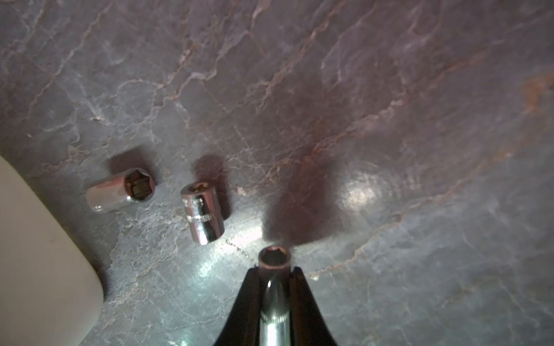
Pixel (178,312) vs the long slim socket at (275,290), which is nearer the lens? long slim socket at (275,290)
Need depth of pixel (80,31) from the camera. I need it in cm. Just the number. 8.7
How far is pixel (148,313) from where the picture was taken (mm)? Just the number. 143
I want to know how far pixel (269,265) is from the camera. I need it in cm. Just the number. 8.3
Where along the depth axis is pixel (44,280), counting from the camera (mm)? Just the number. 104
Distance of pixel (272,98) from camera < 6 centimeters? no
